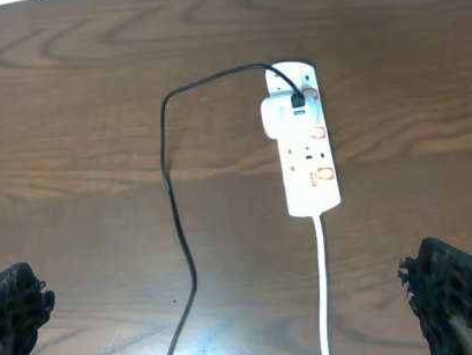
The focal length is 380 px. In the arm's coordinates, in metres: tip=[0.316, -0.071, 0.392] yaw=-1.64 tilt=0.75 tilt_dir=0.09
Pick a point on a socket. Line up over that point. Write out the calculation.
Socket: at (307, 153)
Where the gripper would land: (258, 268)
Offset right in the picture ≈ 0.067 m
Offset up in the picture ≈ 0.140 m
Picture right, in the arm's axes = (cos(yaw), sin(yaw)) = (cos(-1.64), sin(-1.64)) = (-0.069, -0.998)
Picture up, in the arm's axes = (-sin(yaw), cos(yaw)) = (0.998, -0.069)
Move = offset right × picture right + offset up × picture up = 0.067 × (-0.069, -0.998) + 0.140 × (0.998, -0.069) = (0.135, -0.077) m
New position = tip + move = (0.316, -0.071) + (0.135, -0.077) = (0.451, -0.148) m
Distance to move = √(0.135² + (-0.077)²) = 0.155 m
Lined up before the move (within 0.02 m)? 0.155 ≥ 0.02, so no
